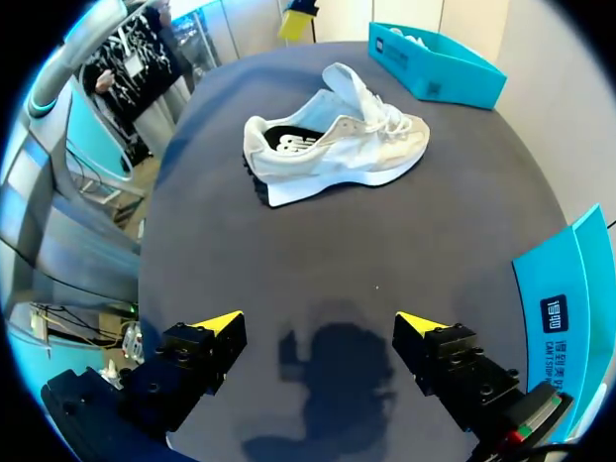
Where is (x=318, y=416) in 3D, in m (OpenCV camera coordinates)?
(0.009, 0.228, 0.181)

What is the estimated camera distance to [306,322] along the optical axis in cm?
23.4

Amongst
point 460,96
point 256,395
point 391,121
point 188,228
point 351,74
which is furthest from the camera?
point 460,96

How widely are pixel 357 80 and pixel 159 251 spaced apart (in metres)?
0.390

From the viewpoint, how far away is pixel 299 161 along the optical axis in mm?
234

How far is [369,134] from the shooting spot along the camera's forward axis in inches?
8.98

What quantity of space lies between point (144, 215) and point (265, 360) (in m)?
1.822

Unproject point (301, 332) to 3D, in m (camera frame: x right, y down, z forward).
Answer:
(-0.009, 0.121, 0.229)

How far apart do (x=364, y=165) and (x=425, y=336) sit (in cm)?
22.9

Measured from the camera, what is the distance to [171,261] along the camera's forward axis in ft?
0.960

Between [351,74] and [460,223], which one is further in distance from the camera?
[460,223]

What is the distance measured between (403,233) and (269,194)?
0.629ft

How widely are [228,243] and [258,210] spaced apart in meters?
0.066

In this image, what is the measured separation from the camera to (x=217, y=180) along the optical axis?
343 millimetres

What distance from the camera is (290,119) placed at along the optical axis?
0.258 m

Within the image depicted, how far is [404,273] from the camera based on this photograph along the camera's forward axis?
240 mm

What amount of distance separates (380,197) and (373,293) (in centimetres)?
13.7

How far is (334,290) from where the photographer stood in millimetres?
244

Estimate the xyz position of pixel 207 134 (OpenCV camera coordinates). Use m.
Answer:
(-0.238, -0.228, 0.413)

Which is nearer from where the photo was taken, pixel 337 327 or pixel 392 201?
pixel 337 327

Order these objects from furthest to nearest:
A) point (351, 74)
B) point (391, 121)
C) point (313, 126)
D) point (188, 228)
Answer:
point (188, 228)
point (313, 126)
point (391, 121)
point (351, 74)

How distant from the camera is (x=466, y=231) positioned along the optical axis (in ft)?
0.808

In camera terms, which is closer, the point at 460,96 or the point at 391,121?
the point at 391,121
